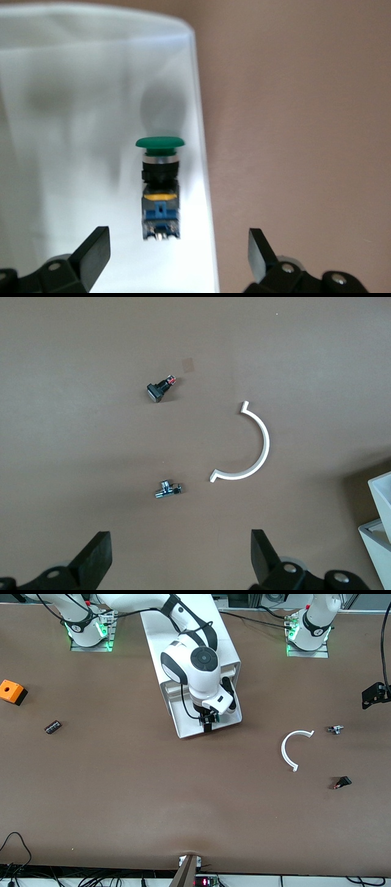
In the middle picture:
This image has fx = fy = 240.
<question>Shift the hand to face the black-and-red switch seen at (160, 389): how much over and up or down? Round it.</question>
<answer>left 3 inches, up 6 inches</answer>
<question>Need to align with the white curved strip seen at (265, 446): what's my horizontal and vertical correction? Round it.</question>
<answer>right 6 inches, up 1 inch</answer>
<question>5.7 inches forward along the gripper axis — would that still leave it short of the black-and-red switch seen at (160, 389)? Return a boolean.</question>
<answer>true</answer>
<question>If the hand keeps moving straight where it points, how far until the fingertips are level with the white curved strip seen at (265, 446)? Round it.</question>
<answer>14 inches</answer>
